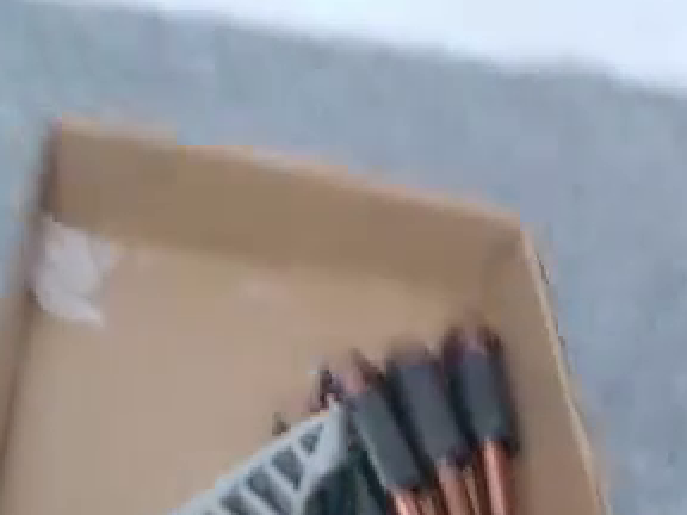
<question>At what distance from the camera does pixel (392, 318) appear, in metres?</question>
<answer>0.381 metres</answer>
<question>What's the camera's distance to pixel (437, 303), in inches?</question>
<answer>15.3 inches</answer>
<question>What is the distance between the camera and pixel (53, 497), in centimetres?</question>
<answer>29.8 centimetres</answer>
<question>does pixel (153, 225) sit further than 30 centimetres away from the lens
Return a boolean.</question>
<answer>true</answer>
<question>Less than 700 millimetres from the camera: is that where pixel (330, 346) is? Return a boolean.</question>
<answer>true</answer>
